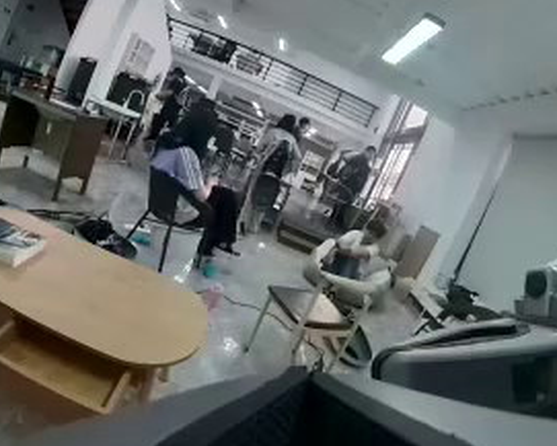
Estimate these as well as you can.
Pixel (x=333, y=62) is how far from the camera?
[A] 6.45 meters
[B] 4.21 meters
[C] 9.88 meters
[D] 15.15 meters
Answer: B
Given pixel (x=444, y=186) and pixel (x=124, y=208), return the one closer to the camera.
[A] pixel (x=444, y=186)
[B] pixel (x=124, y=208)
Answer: B
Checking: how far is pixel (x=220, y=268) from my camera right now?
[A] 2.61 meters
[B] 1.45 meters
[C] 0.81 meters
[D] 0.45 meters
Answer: A
